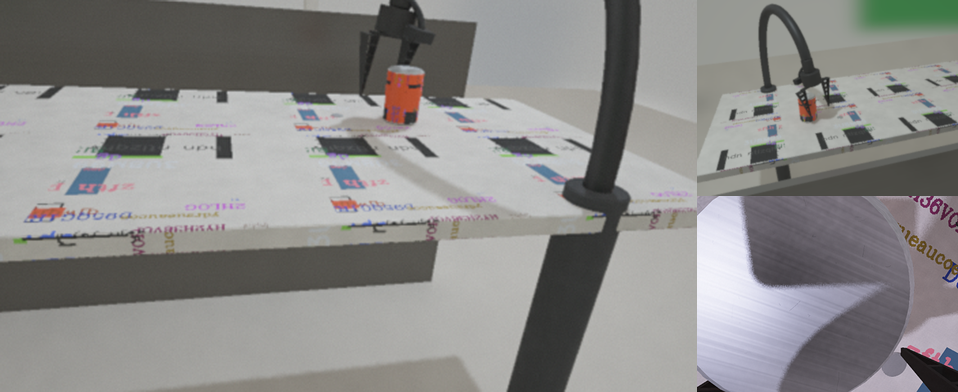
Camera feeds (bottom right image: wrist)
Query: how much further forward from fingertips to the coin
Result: ~53 mm
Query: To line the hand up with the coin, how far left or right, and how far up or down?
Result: 67 mm to the right, then 37 mm down
